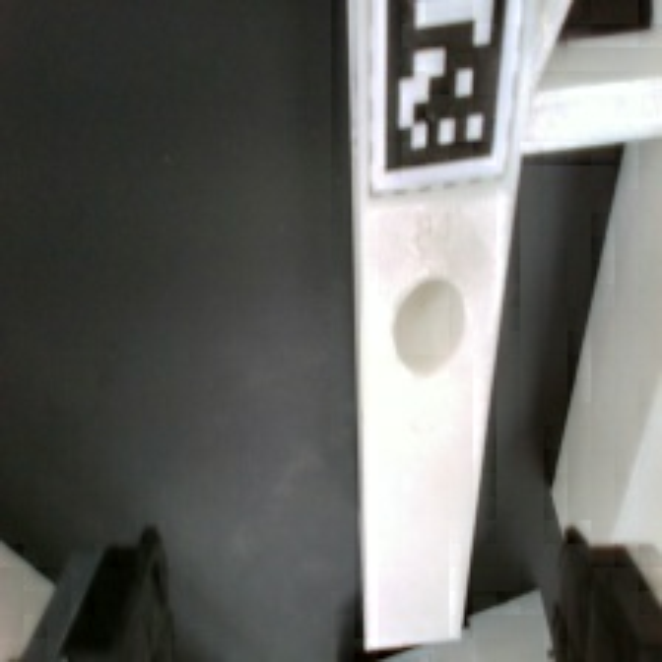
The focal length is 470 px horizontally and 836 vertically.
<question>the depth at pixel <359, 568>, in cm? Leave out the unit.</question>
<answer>18.9</answer>
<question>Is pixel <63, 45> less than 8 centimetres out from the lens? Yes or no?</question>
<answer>no</answer>
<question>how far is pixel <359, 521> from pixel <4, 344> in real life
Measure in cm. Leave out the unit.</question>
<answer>12.1</answer>
